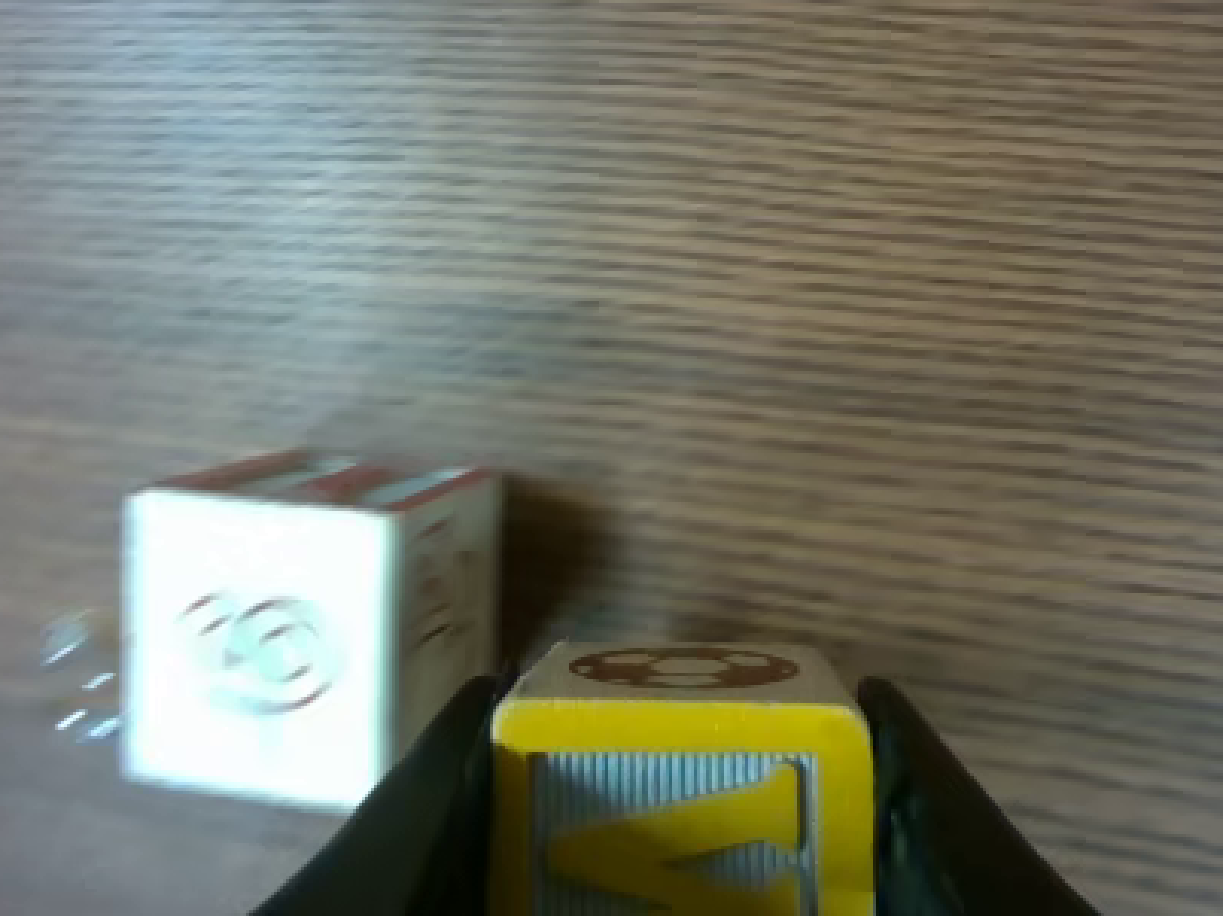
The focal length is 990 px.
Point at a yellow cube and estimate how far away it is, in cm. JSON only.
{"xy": [679, 750], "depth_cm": 7.4}
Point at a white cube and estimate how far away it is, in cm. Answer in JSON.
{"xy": [308, 561], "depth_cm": 9.6}
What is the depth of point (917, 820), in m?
0.07
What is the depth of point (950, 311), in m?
0.11
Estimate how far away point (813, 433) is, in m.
0.12
